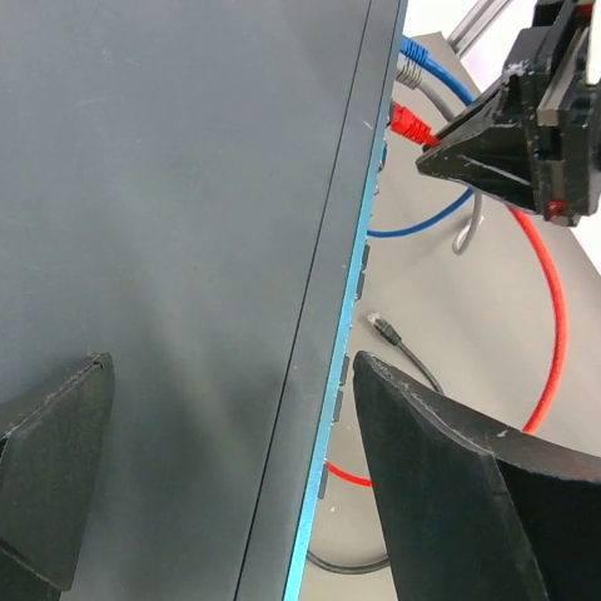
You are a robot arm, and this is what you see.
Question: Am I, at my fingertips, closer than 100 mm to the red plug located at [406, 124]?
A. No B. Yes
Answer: A. No

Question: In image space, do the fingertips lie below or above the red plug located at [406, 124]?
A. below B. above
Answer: A. below

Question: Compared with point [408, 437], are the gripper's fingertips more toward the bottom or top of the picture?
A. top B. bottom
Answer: A. top

